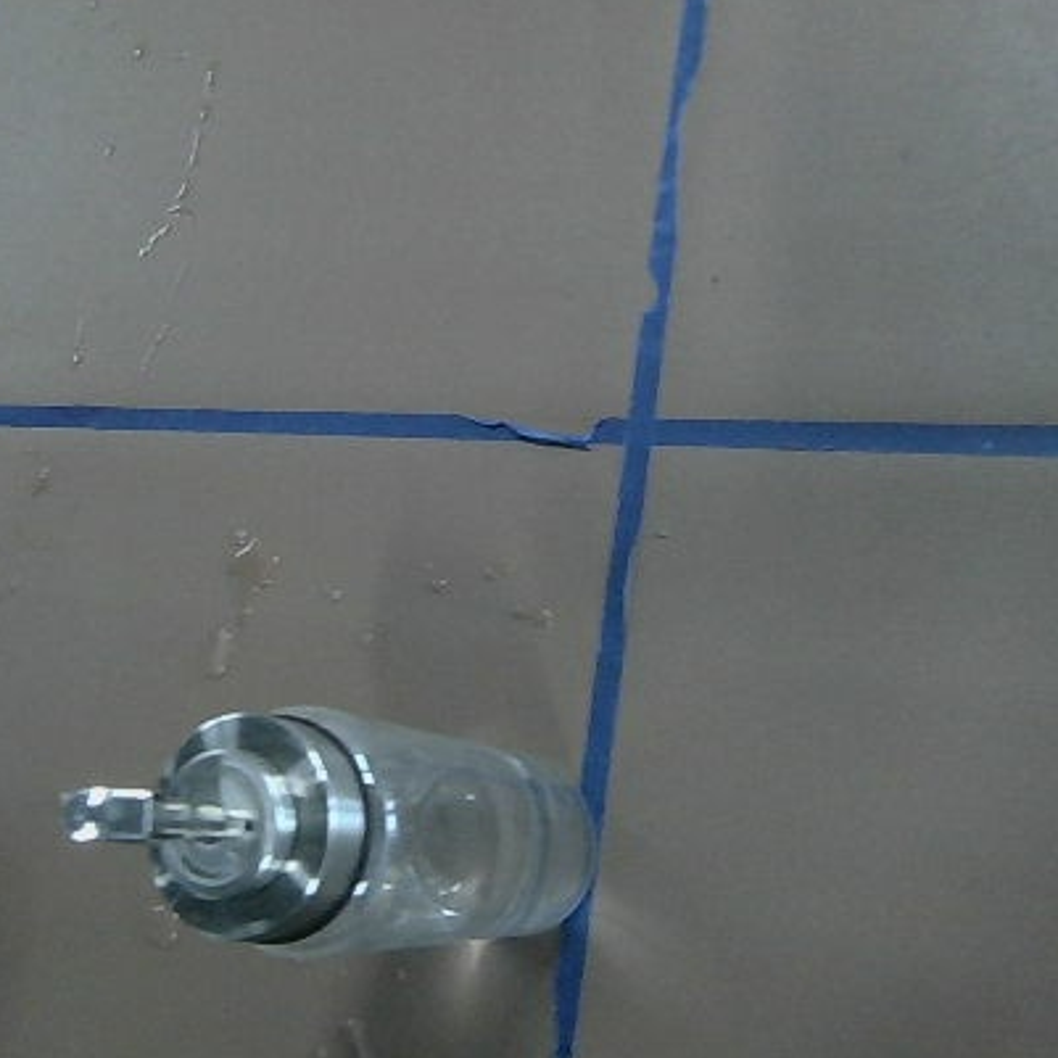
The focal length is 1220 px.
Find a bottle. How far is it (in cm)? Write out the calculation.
Location: (312, 832)
Endpoints: (318, 708), (340, 950)
Size in the image = √((340 − 318)² + (950 − 708)²) = 243 px
True size ≈ 5.6 cm
Depth = focal length × true size / size in the image = 1220 × 5.6 / 243 = 28.1 cm
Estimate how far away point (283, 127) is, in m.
0.54
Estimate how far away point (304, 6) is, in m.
0.55
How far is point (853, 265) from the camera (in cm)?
41.7
